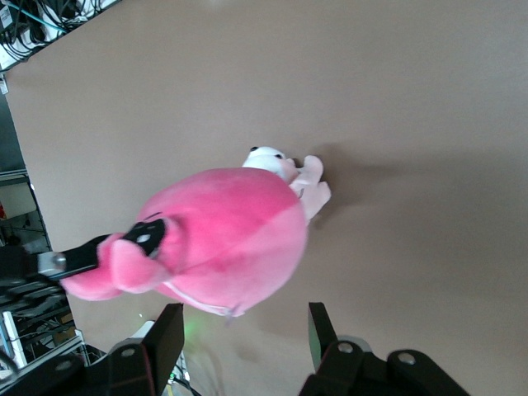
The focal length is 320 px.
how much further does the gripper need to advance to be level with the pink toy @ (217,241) 9.3cm.
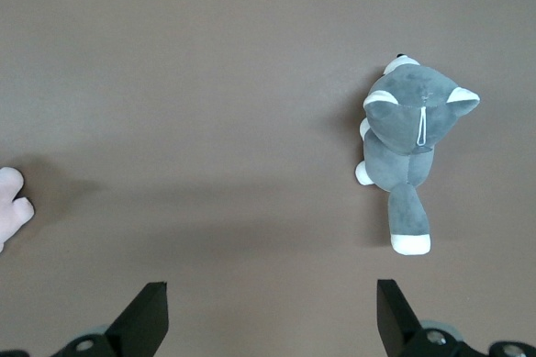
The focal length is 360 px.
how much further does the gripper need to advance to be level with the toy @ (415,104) 27.0cm.
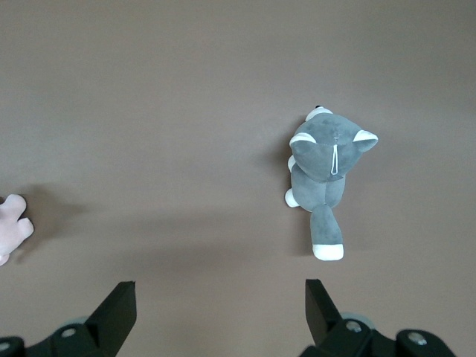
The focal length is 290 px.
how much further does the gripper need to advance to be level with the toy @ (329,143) 29.6cm.
